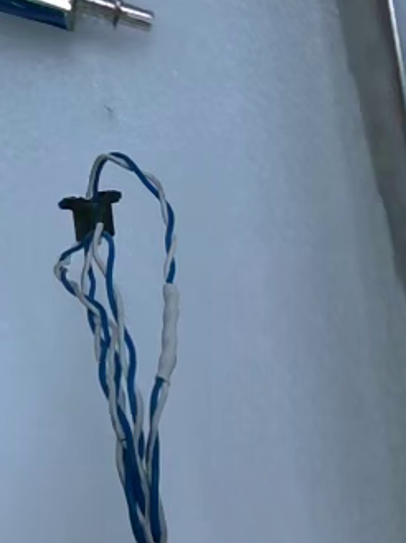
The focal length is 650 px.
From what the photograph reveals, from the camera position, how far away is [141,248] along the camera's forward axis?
20.0 cm

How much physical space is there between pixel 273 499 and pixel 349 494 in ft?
0.08

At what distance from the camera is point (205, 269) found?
0.20 metres

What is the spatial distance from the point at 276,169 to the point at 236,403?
0.239 ft

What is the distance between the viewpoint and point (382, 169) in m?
0.20

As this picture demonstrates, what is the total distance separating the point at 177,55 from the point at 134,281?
67mm

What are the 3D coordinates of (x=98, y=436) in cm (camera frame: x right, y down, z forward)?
(-3.3, 5.2, 19.9)

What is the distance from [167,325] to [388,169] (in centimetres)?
7.9

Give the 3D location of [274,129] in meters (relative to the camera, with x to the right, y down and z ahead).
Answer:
(0.021, -0.042, 0.204)

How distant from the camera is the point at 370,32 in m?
0.20

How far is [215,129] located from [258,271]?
44 millimetres

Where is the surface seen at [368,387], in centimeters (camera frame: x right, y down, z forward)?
(5.3, 3.7, 20.7)

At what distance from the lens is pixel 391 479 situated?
0.682ft

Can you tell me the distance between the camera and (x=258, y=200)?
0.20 m

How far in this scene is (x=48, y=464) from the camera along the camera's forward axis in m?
0.20

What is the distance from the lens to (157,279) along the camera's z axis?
0.20 m

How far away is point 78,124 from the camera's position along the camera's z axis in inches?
7.81

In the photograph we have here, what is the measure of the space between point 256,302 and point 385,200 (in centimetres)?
4.9
